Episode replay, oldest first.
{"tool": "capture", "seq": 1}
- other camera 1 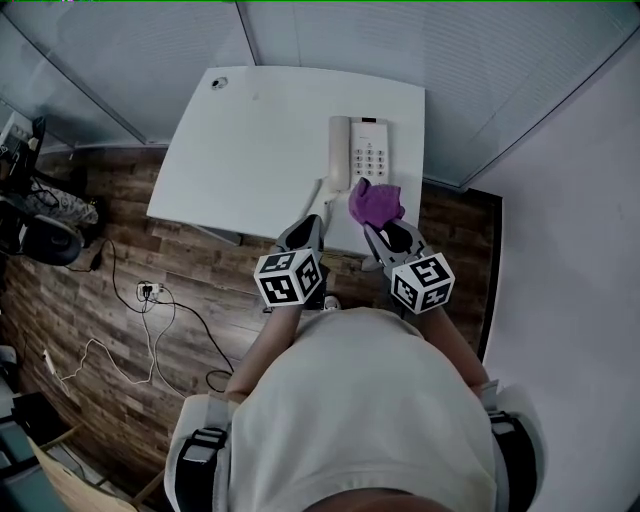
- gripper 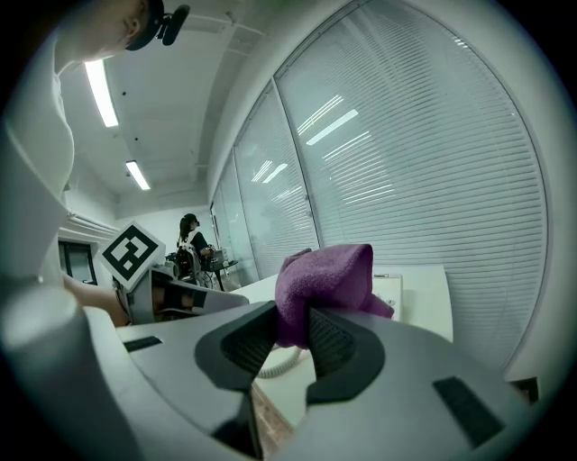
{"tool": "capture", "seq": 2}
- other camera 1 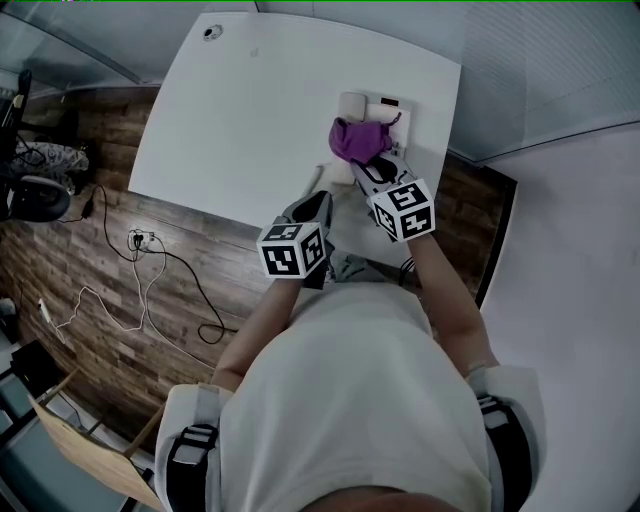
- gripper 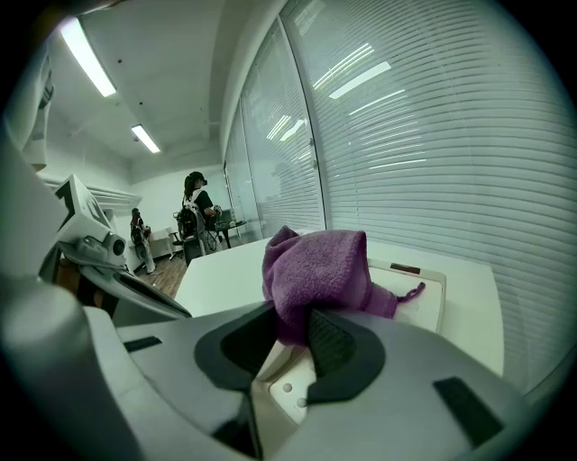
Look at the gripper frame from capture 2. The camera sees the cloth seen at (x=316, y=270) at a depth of 94 millimeters.
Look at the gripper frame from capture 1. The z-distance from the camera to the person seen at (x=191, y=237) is 1503 millimeters.
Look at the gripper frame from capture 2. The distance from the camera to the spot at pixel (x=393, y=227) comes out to 386 millimeters.
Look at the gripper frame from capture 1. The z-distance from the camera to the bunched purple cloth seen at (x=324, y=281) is 86 millimeters.
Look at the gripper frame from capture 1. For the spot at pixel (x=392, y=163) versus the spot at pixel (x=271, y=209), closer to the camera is the spot at pixel (x=392, y=163).
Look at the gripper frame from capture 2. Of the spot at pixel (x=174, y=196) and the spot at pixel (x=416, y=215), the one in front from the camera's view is the spot at pixel (x=416, y=215).
